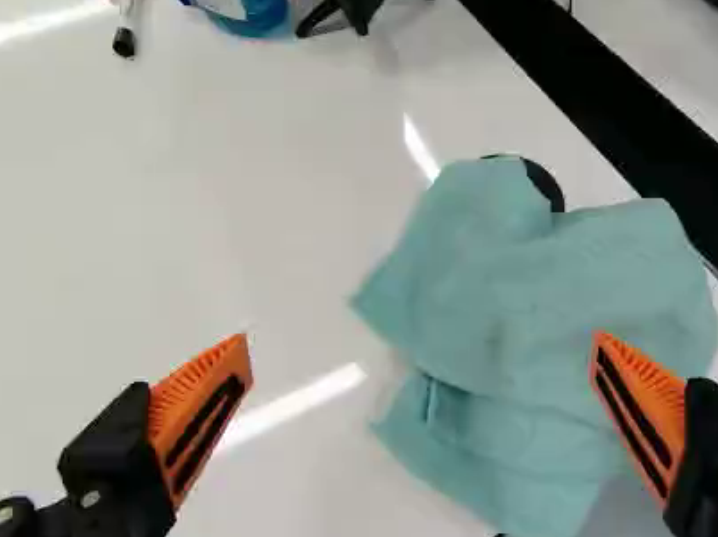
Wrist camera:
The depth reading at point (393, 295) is 29.4 centimetres.
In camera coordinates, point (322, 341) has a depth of 29.3 centimetres.
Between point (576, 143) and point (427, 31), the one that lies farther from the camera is point (427, 31).
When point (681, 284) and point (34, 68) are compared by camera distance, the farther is point (34, 68).
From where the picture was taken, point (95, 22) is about 47.8 centimetres away.
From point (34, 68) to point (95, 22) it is 7.9 centimetres.
